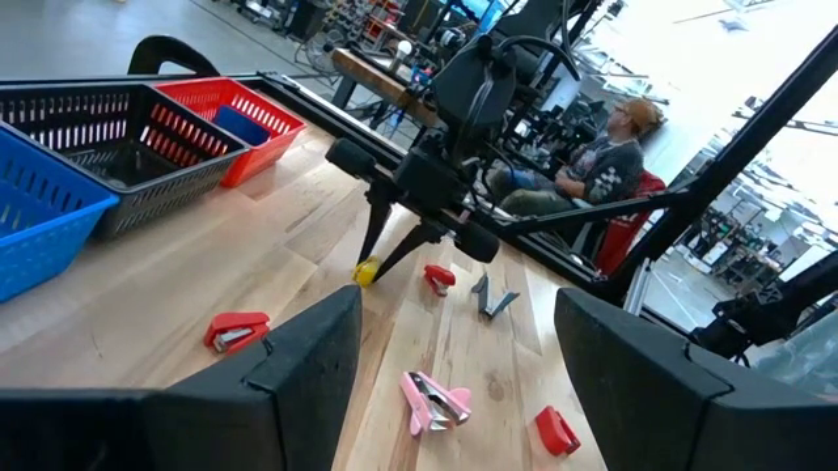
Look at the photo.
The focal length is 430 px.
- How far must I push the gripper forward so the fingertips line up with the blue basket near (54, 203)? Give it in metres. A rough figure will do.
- About 0.15m, forward only.
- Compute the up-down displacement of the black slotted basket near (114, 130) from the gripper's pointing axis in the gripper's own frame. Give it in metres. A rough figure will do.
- The black slotted basket near (114, 130) is 0.02m up.
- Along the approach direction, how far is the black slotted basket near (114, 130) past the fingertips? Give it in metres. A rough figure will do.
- The black slotted basket near (114, 130) is 0.28m ahead.
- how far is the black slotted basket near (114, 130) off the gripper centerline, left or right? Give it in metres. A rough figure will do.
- Roughly 0.28m to the left for the black slotted basket near (114, 130).
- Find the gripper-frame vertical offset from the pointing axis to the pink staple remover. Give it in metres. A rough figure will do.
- Target offset 0.17m down.
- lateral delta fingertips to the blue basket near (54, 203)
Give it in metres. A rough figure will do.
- Approximately 0.23m to the left.
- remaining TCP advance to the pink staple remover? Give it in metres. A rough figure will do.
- 0.16m forward.
